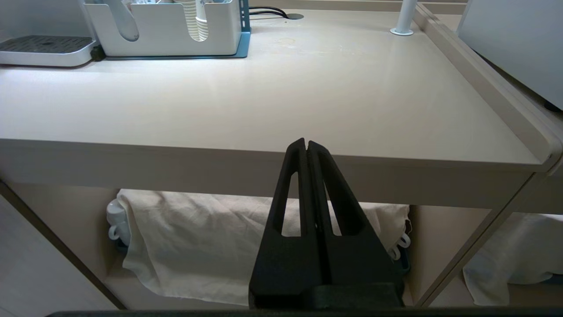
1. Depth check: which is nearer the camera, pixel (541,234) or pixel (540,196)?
Pixel (540,196)
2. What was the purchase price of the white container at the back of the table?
The price of the container cannot be determined from the photo.
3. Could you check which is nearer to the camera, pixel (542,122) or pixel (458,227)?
Pixel (542,122)
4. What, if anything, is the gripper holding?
Nothing; it is empty.
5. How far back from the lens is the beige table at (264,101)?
About 475 millimeters
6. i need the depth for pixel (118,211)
About 714 millimeters
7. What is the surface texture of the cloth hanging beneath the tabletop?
The cloth appears plain and softly wrinkled, with visible folds.
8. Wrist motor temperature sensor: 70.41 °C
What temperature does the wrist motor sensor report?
70.41 °C
